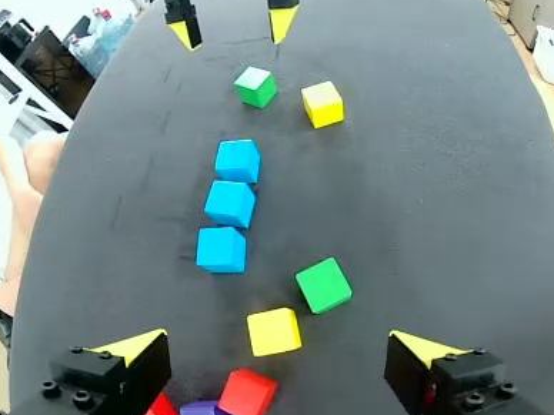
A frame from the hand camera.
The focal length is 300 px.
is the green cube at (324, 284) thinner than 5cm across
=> yes
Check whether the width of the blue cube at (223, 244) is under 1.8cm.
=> no
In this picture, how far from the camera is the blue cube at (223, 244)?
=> 22.9cm
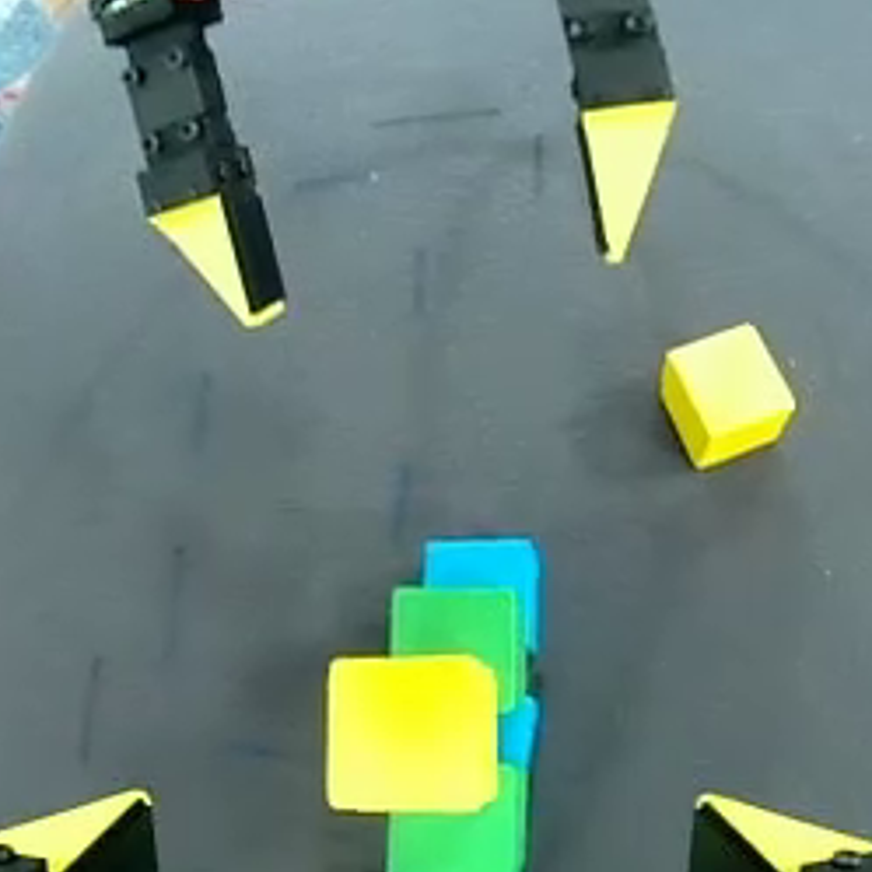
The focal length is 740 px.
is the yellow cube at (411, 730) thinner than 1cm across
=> no
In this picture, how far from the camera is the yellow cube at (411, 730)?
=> 14.0cm
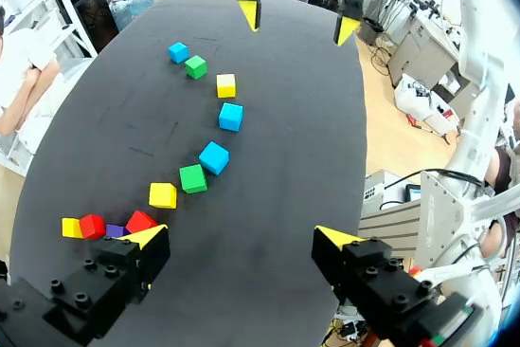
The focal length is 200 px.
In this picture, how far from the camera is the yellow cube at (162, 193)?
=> 24.5cm
